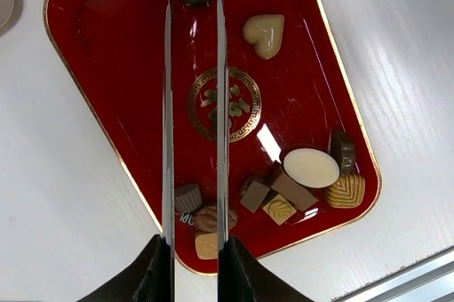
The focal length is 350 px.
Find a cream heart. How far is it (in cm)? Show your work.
Pixel: (264, 34)
Edge pixels: (243, 36), (282, 36)
Size in pixels = 282 - 243 = 39 px
Real size ≈ 2.5 cm
Depth = focal length × real size / size in pixels = 350 × 2.5 / 39 = 22.4 cm
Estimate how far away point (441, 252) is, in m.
0.291
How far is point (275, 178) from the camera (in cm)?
25.6
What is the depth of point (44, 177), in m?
0.289
